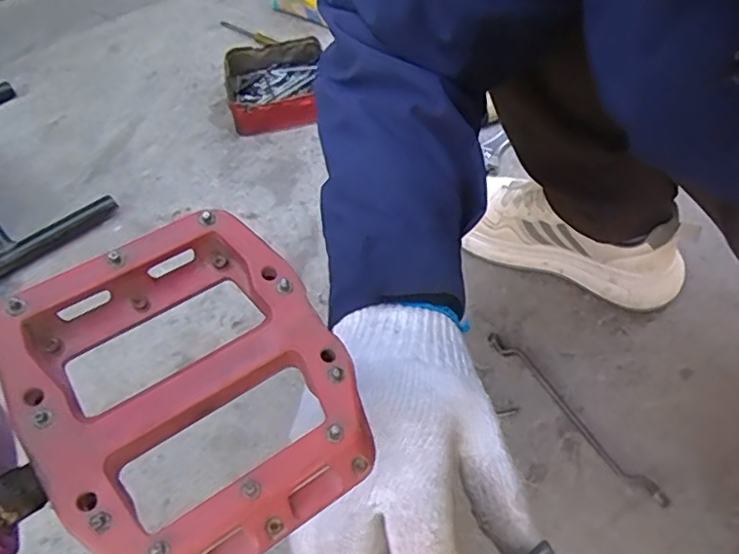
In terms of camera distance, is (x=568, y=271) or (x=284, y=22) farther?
(x=284, y=22)

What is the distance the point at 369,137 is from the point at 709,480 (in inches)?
17.44

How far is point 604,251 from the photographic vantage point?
60.2 centimetres

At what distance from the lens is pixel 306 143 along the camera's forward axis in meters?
0.845

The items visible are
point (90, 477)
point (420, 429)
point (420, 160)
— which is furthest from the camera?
point (420, 160)

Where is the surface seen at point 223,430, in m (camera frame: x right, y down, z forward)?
(-0.141, 0.149, 0.593)

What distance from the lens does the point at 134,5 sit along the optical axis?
3.685 feet

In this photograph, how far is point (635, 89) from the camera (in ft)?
0.729

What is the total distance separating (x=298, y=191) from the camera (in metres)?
0.795

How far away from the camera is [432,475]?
24.4 centimetres

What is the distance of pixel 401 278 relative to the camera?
318 millimetres

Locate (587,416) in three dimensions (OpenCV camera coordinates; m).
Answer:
(0.211, 0.136, 0.566)

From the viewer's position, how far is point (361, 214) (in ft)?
1.083

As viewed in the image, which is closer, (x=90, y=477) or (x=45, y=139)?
(x=90, y=477)

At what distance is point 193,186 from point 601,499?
62.3 centimetres

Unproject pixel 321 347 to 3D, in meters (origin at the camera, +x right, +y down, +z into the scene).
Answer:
(-0.017, 0.025, 0.215)

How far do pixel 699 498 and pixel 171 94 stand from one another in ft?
2.881

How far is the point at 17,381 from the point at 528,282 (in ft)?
1.834

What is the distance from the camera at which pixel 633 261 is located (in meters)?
0.598

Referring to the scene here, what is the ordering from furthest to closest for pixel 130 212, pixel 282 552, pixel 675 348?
pixel 130 212, pixel 675 348, pixel 282 552

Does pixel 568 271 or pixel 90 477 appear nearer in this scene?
pixel 90 477

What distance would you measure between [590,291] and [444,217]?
0.377 m

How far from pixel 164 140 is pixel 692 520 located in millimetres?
792
